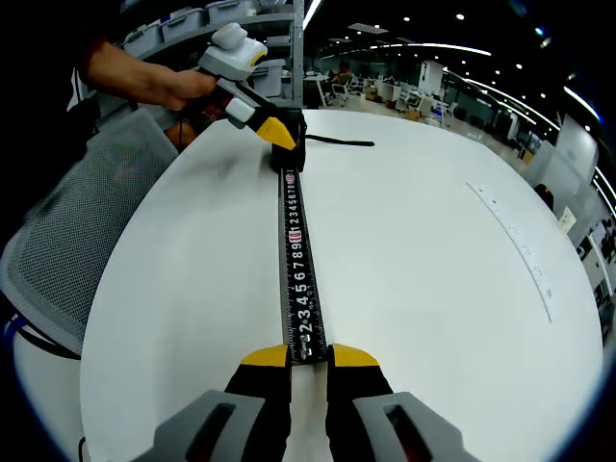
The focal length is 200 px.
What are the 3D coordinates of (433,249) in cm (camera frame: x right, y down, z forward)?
(13.0, 0.5, 18.8)

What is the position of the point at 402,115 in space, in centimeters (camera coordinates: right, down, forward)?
(192.0, -270.9, 331.9)

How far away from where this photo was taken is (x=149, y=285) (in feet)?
0.490

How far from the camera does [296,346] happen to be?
111 millimetres

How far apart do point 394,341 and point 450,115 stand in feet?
18.612

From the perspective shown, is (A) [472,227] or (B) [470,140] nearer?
(A) [472,227]

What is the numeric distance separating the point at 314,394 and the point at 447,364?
0.347 feet

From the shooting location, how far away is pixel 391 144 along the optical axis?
372mm

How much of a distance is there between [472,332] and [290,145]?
11.16 inches

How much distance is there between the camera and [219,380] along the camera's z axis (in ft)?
0.352

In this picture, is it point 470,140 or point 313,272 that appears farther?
point 470,140

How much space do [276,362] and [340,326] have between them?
6.9 centimetres

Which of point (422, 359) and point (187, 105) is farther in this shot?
point (187, 105)

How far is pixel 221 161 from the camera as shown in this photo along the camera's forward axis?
30.5cm

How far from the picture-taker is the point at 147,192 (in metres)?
0.286

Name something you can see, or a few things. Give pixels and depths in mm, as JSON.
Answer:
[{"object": "blade", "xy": [297, 259], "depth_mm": 164}]

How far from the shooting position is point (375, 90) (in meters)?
3.764

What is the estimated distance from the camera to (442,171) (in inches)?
12.35
